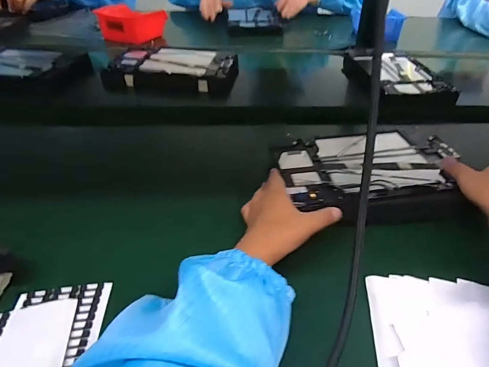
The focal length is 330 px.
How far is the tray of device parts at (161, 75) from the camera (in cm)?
68.7
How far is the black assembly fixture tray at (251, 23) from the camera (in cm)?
95.7
